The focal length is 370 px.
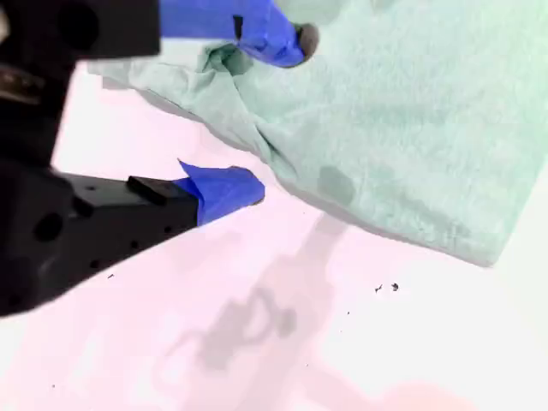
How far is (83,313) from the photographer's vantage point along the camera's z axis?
0.23m

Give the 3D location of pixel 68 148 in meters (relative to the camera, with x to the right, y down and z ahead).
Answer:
(-0.163, -0.040, 0.272)

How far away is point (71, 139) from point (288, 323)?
220 millimetres

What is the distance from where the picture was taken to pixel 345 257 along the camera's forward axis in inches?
6.37

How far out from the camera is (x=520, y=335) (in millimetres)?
129

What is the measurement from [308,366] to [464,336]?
0.214ft

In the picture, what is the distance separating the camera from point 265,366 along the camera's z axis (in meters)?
0.17

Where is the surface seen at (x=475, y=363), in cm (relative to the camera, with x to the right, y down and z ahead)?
(6.4, 6.4, 13.3)

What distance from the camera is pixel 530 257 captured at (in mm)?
132

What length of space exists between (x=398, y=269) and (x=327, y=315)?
38mm

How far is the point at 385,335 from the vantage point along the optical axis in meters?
0.15

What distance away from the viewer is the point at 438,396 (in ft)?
0.45

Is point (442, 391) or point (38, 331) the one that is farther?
point (38, 331)

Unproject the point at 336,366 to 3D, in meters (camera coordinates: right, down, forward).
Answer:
(0.018, 0.077, 0.155)

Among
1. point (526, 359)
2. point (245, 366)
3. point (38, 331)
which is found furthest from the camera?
point (38, 331)

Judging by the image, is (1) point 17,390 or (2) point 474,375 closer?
(2) point 474,375

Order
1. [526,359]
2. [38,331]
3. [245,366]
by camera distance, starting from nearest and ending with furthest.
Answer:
[526,359]
[245,366]
[38,331]

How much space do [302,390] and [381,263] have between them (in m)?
0.07

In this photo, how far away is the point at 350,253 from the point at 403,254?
22 millimetres

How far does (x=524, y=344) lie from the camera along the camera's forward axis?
12.8cm

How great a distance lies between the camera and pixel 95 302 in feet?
0.75

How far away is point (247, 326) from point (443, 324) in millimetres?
88

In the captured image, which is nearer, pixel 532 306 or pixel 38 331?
pixel 532 306
